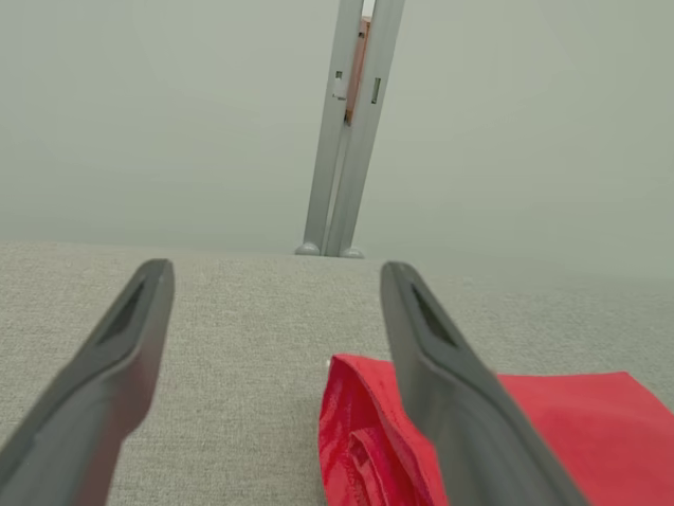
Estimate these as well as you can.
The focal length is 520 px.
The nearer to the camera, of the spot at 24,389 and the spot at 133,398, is the spot at 133,398.
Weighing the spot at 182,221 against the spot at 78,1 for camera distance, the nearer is the spot at 78,1.
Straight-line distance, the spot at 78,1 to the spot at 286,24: 26.7 centimeters.
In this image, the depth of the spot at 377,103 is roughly 75.1 centimeters.
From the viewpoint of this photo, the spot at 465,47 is 74.3 centimeters away.
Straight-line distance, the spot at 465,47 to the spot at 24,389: 68.9 centimeters.
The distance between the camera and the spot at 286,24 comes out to 68.2 centimeters.
